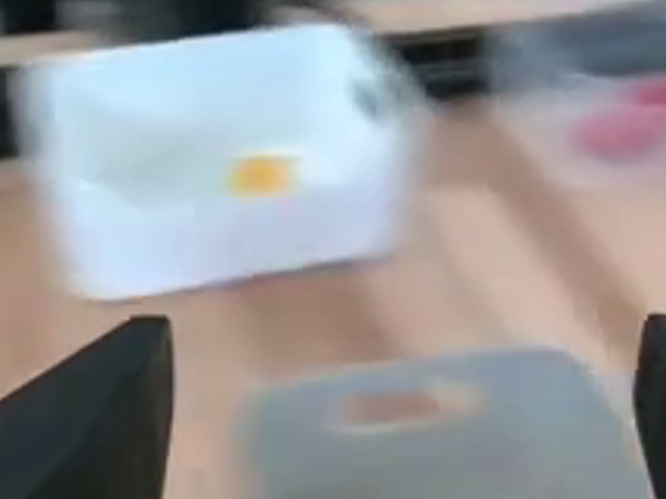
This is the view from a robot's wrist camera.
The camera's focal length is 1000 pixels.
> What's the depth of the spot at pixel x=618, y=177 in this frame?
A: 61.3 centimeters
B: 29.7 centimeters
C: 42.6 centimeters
A: 61.3 centimeters
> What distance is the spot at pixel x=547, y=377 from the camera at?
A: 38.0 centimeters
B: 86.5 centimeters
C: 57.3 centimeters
A: 38.0 centimeters
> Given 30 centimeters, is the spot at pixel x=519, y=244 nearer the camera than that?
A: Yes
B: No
B: No
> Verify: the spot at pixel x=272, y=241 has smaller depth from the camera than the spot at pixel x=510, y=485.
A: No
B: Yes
A: No
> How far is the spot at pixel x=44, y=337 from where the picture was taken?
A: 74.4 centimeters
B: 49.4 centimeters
B: 49.4 centimeters
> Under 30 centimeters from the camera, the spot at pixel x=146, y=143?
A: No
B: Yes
A: No
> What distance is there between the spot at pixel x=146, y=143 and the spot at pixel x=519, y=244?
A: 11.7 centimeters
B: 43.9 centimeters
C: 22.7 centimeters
C: 22.7 centimeters
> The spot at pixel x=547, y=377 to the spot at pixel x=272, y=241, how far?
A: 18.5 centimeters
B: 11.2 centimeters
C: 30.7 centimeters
A: 18.5 centimeters
